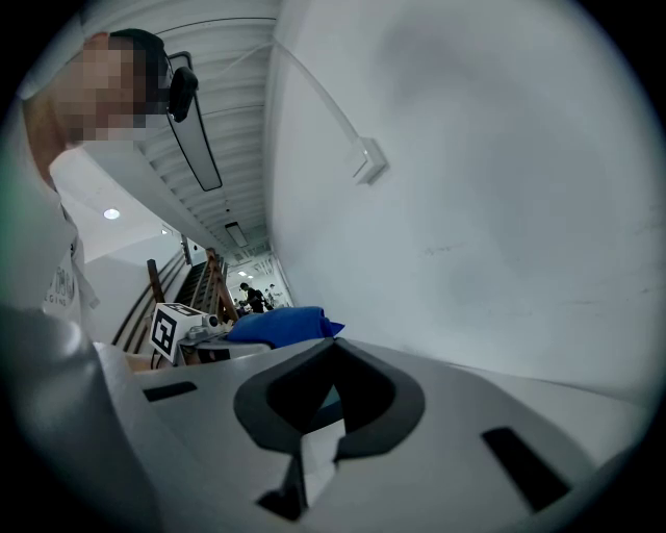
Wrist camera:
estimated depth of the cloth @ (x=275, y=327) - 0.18 m.
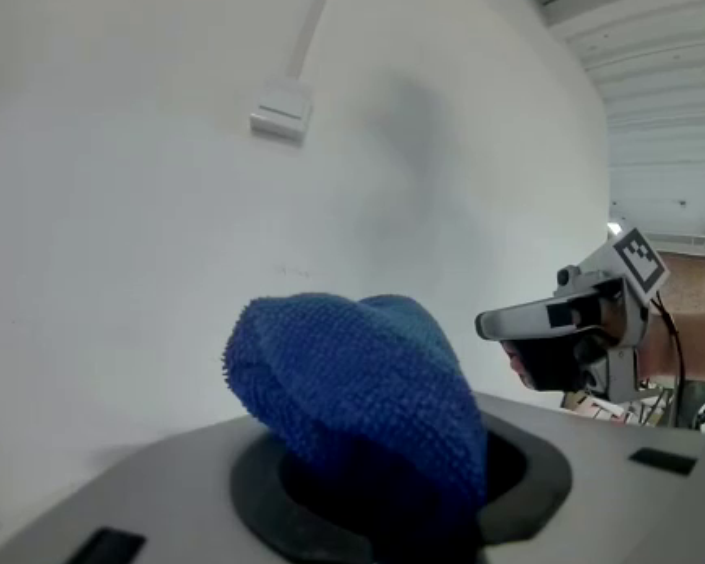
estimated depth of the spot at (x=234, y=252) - 0.38 m.
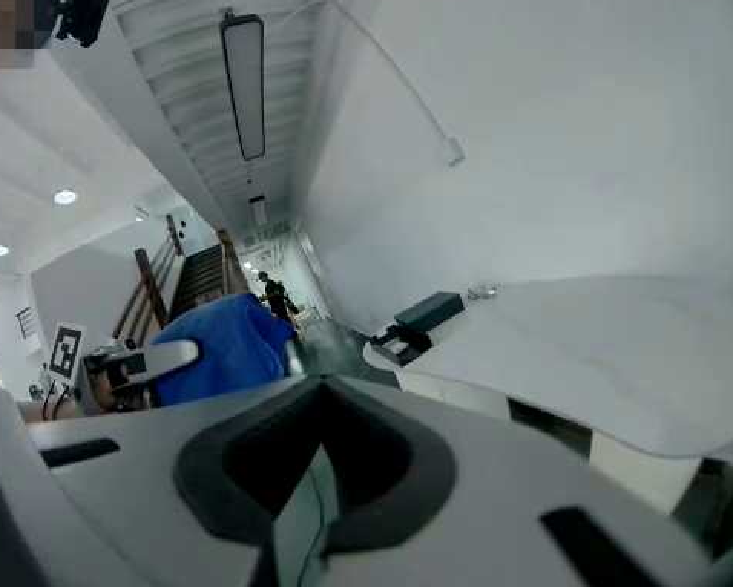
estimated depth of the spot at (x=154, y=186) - 2.74 m.
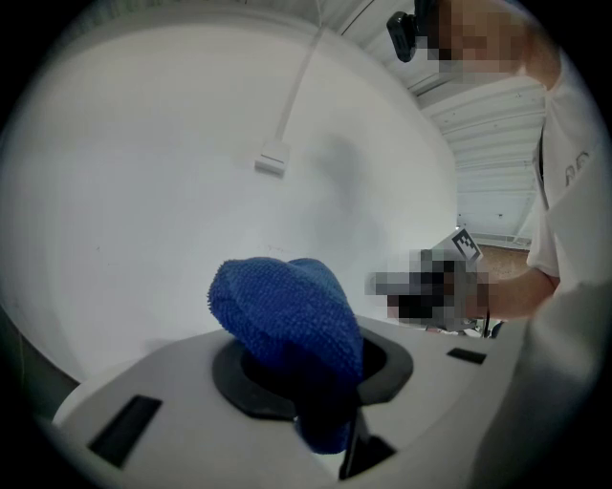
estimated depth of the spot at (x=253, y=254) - 0.40 m.
